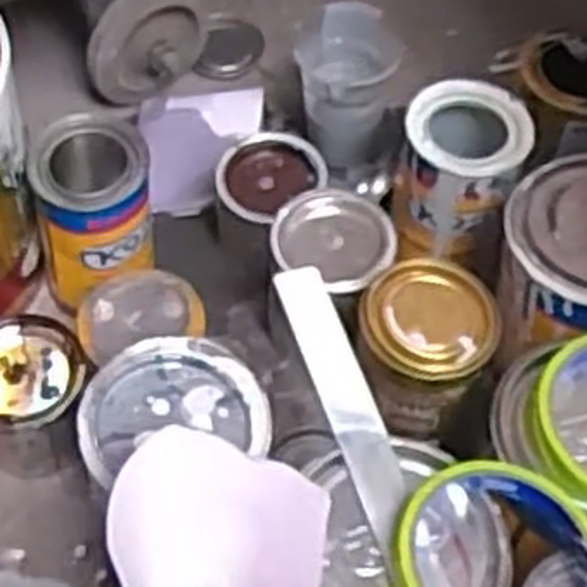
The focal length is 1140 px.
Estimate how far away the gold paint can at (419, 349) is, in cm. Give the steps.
Endpoints: (427, 257), (427, 441)
Physical span ≈ 10.1 cm
Span in the image = 441 − 257 = 184 px
Depth = focal length × physical span ÷ span in the image = 1140 × 10.1 ÷ 184 = 62.6 cm
